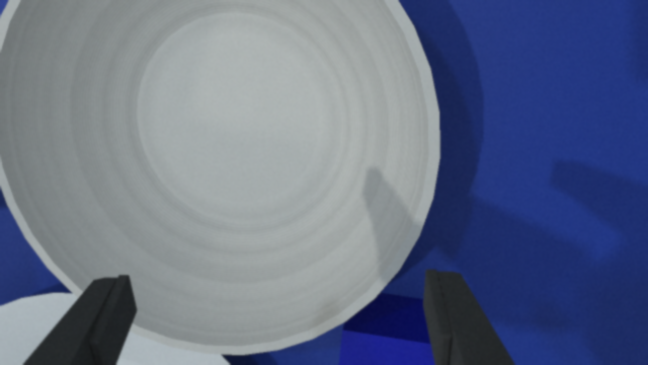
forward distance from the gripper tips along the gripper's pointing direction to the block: 61 millimeters.
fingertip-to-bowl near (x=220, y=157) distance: 115 millimeters.
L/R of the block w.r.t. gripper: Right.
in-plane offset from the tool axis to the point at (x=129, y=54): 57 millimeters left, 3 millimeters up.
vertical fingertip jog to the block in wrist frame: 69 millimeters down.
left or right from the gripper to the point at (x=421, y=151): Right.
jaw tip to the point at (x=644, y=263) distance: 150 millimeters.
